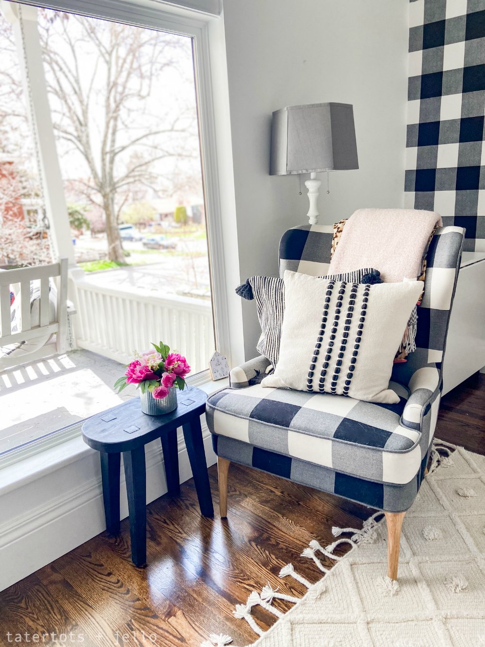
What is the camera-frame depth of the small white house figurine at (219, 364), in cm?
229.3
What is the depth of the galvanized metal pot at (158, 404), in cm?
173.4
